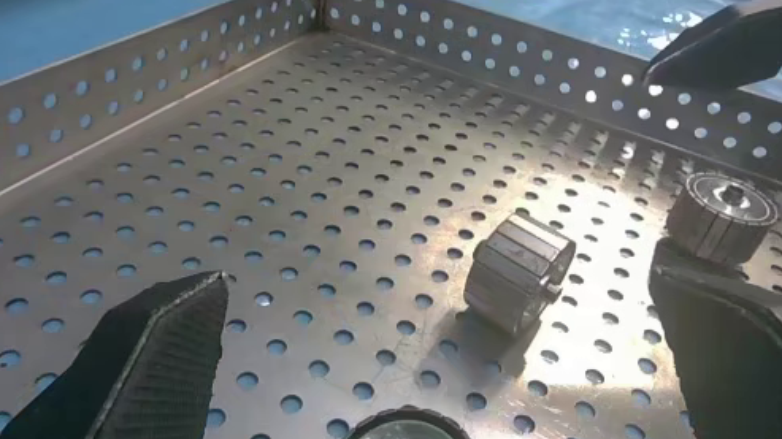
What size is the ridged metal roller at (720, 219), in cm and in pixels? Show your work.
Actual size: about 3.6 cm
Opposite edges: (701, 257), (741, 181)
Apparent size = sqrt((741 - 701)^2 + (257 - 181)^2) = 86 px
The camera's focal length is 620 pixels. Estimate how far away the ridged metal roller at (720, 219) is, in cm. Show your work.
Depth = focal length * actual size / apparent size = 620 * 3.6 / 86 = 26.0 cm
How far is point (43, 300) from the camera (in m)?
0.188
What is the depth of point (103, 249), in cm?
20.8
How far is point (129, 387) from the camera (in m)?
0.067
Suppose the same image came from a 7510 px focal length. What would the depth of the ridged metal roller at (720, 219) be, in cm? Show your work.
Depth = focal length * actual size / apparent size = 7510 * 3.6 / 86 = 314.4 cm
